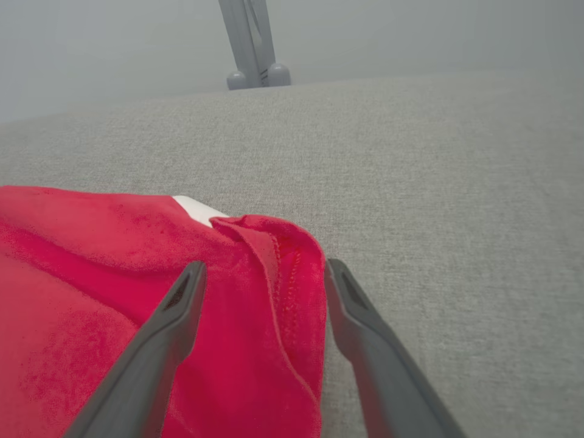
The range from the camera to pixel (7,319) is 11.7 centimeters.
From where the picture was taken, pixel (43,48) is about 55.6 centimeters away.
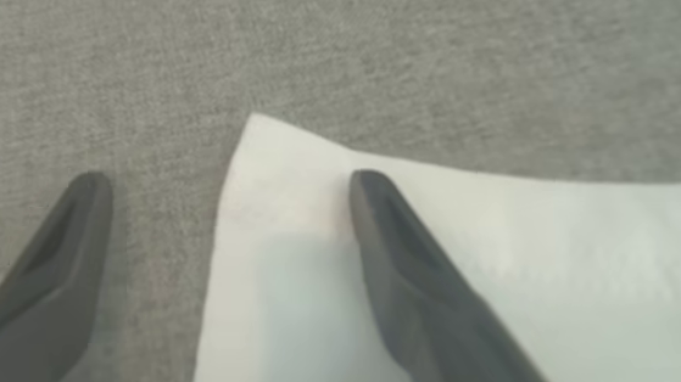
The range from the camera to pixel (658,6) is 10.8 centimeters.
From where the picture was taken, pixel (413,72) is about 10.2 centimeters away.
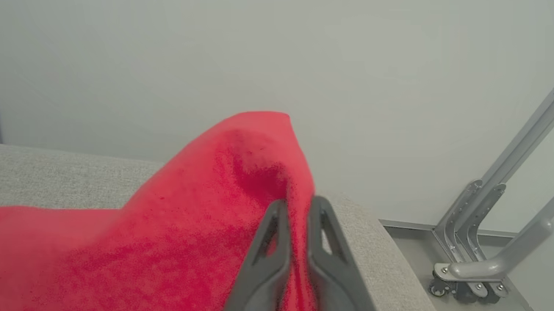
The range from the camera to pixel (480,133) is 71.7 centimeters.
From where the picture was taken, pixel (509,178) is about 77.7 centimeters away.
